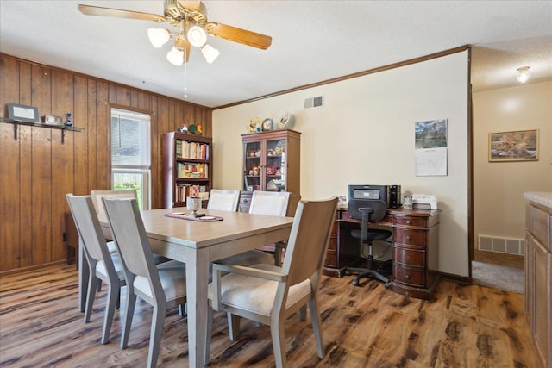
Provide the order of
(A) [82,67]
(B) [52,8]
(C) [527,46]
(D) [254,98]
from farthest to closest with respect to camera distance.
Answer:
1. (D) [254,98]
2. (A) [82,67]
3. (C) [527,46]
4. (B) [52,8]

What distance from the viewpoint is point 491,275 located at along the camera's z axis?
313 cm

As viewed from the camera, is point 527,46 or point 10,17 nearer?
point 10,17

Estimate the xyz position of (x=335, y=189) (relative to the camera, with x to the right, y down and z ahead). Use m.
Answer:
(0.79, 0.07, 3.73)

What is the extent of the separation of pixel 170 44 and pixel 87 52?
0.92 metres

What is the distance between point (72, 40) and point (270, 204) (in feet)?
8.10

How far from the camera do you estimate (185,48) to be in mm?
2082

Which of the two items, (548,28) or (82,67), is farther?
(82,67)

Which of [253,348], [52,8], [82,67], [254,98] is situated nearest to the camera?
[253,348]

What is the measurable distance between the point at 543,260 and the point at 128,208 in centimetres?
209

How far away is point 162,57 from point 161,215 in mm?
1856

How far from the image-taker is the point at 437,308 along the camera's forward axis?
7.55ft

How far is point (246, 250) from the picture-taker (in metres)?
1.59

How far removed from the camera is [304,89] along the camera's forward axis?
13.2ft

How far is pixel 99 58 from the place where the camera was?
10.1 ft

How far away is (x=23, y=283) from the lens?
113 inches

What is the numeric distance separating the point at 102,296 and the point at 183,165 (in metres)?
2.38

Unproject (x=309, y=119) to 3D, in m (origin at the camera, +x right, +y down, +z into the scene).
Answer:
(0.47, -0.92, 3.99)

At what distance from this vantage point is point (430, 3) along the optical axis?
2107 millimetres

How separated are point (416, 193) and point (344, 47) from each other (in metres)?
1.75

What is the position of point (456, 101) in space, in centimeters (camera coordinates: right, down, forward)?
(187, -86, 289)

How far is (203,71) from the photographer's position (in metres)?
3.45

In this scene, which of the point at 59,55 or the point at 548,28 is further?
the point at 59,55
